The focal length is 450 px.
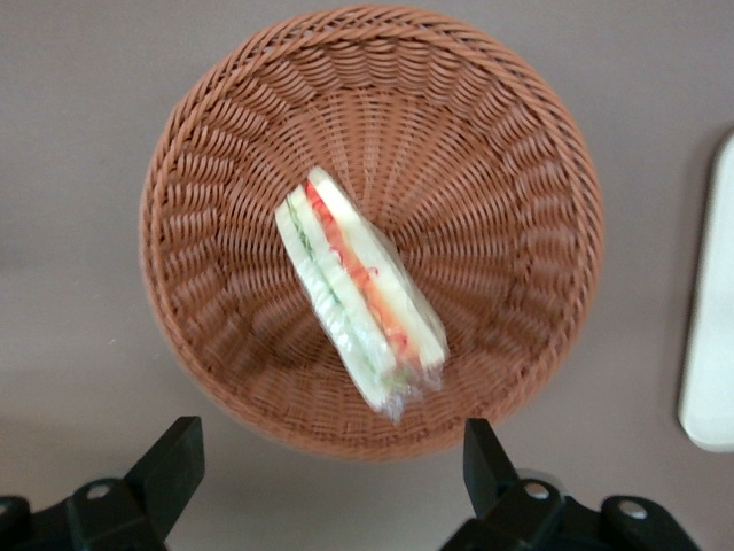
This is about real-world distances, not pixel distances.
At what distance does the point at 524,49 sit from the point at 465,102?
6.1cm

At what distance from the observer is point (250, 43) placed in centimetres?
24.6

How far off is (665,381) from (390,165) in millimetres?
291

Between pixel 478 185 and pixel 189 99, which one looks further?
pixel 478 185

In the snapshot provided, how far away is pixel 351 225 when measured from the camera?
0.262m

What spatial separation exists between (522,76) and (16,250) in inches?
14.71

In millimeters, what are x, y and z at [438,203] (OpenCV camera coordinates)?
(48, -55, 315)

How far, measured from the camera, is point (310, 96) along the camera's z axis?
0.961ft

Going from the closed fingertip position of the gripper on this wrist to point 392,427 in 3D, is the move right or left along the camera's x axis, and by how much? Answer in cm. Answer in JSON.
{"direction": "right", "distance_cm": 2.9}

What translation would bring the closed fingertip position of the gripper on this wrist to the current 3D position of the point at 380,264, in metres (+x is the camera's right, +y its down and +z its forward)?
(0.018, -0.062, 0.086)

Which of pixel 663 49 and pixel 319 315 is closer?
pixel 319 315

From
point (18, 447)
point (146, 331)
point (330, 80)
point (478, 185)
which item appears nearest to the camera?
point (330, 80)

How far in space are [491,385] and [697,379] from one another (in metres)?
0.187

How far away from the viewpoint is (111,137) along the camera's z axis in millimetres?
311

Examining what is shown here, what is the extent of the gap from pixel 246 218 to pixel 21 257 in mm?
178

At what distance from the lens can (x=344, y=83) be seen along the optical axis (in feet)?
0.954

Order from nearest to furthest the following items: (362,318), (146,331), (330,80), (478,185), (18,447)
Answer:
(362,318), (330,80), (478,185), (146,331), (18,447)

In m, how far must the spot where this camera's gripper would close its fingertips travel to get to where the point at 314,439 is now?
0.171

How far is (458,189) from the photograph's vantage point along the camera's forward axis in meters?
0.312

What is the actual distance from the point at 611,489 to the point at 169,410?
39.5 centimetres

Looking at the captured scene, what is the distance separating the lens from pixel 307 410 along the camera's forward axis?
13.14 inches

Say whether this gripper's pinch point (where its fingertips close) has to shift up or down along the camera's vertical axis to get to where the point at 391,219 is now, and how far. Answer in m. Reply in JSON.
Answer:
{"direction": "up", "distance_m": 0.096}

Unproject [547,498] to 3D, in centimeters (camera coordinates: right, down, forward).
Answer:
(4.0, 4.9, 10.0)

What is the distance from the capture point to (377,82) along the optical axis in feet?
0.949

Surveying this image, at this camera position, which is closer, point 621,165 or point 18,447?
point 621,165

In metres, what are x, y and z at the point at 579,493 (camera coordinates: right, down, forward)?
(0.189, 0.191, 0.399)

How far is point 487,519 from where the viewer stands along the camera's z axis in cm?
9.0
